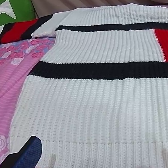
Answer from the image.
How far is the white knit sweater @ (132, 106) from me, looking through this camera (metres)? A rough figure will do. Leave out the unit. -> 0.18
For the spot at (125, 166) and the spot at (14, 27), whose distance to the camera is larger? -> spot at (14, 27)
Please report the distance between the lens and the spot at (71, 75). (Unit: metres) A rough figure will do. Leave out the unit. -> 0.25
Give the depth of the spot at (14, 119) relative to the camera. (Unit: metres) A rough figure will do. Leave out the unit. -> 0.19
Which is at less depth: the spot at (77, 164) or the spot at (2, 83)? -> spot at (77, 164)
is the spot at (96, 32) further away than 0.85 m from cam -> No.
